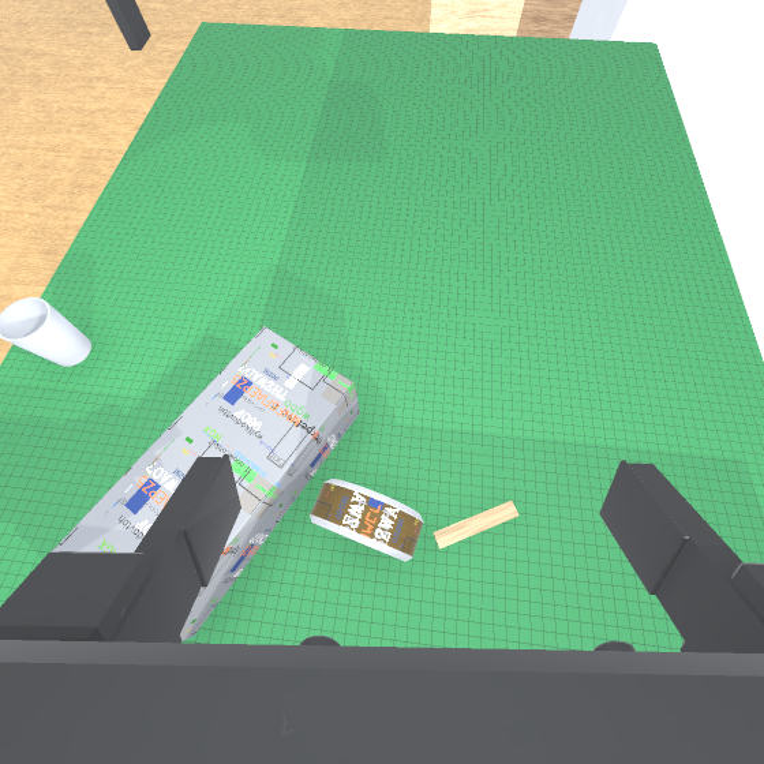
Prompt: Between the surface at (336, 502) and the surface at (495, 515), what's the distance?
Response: 15.3 cm

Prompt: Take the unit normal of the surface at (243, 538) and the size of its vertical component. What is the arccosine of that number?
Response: 90°

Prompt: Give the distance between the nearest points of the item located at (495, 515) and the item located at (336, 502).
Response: 2.5 cm

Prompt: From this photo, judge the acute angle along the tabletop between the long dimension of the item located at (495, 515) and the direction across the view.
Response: 21°

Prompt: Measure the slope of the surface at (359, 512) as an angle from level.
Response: 5°

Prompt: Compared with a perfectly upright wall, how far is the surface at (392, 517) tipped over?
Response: 63°

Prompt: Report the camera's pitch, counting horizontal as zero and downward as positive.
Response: 66°

